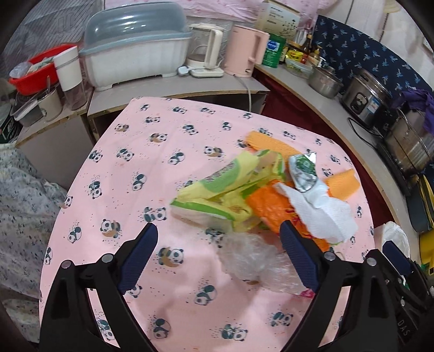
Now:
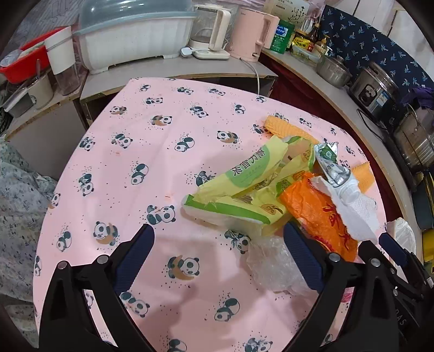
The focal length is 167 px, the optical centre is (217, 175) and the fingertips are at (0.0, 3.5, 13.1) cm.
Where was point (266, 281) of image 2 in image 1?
[235, 269]
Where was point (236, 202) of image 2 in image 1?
[209, 203]
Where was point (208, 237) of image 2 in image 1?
[191, 232]
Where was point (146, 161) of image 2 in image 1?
[144, 172]
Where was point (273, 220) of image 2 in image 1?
[240, 218]
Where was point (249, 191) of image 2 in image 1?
[223, 195]
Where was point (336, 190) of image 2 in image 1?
[303, 195]
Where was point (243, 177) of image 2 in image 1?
[215, 184]
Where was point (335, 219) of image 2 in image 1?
[298, 219]
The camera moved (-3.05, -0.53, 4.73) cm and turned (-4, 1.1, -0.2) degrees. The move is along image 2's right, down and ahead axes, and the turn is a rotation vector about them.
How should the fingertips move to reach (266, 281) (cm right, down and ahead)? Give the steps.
Same point in image 1: (235, 269)
Lens distortion: too large to triangulate
Estimated depth: about 13.8 cm
Right of the camera: about 4.9 cm
Down from the camera: about 10.6 cm
From the fingertips = (right, down, depth) - fingertips = (4.9, 10.6, 13.8) - (0.0, 3.5, 13.1) = (4.9, 7.1, 0.7) cm
Between the fingers? no
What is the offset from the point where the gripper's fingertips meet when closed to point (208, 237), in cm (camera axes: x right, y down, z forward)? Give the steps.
Same point in image 1: (191, 232)
Lens distortion: small
Corrected for the turn = (191, 232) rotated by (4, -1.1, 0.2) degrees = (188, 219)
Shift in x = 188 - 208 = -20 px
Pixels from centre = 188 - 217 = -29 px
Depth = (focal length * move right - pixels from centre * move ahead) / shift = (167 * (-3.05) - (-29) * 4.73) / (-20) = (-509.35 - (-137.17)) / (-20) = -372.18 / (-20) = 18.6 cm
Right of the camera: about -1.1 cm
Down from the camera: about 7.2 cm
From the fingertips = (right, down, depth) - fingertips = (-1.1, 7.2, 18.6) - (0.0, 3.5, 13.1) = (-1.1, 3.7, 5.5) cm
Between the fingers? no
